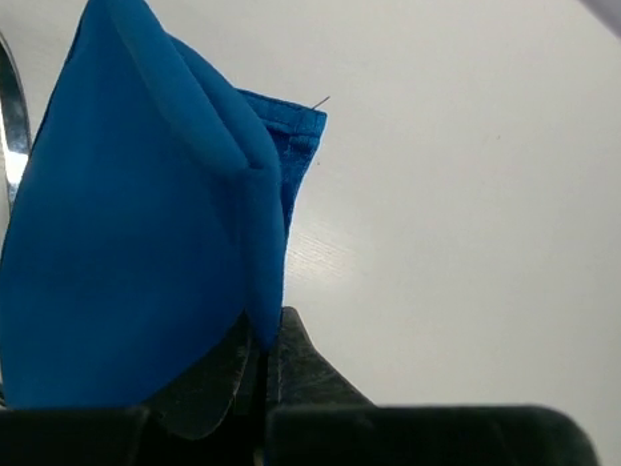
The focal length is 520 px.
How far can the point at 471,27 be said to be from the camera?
0.54 m

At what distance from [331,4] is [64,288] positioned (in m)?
0.38

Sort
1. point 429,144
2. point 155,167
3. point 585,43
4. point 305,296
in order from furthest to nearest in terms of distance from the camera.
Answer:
1. point 585,43
2. point 429,144
3. point 305,296
4. point 155,167

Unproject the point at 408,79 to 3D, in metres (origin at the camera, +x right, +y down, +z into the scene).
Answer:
(0.092, -0.146, 0.505)

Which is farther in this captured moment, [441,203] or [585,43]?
[585,43]

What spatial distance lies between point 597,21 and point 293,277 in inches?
19.12

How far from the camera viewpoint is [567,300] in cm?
64.6

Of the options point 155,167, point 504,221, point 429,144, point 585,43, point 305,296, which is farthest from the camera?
point 585,43

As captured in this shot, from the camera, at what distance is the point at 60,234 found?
0.16 m

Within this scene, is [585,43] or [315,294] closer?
[315,294]

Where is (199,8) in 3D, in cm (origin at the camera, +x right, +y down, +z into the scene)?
(-8.6, -17.3, 40.5)

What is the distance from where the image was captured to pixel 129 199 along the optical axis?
0.508 ft

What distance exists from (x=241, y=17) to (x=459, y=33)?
0.23 meters

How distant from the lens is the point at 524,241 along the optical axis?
0.60 metres

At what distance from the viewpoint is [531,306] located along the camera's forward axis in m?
0.62

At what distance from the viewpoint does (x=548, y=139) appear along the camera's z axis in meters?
0.61

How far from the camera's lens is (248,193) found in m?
0.12

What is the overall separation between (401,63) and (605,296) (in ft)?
1.40

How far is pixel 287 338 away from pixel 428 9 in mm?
479

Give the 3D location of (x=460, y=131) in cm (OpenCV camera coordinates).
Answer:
(15.2, -10.3, 54.2)

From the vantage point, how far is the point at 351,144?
0.48 m

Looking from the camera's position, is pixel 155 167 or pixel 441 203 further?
pixel 441 203

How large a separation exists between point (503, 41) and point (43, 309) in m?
0.54
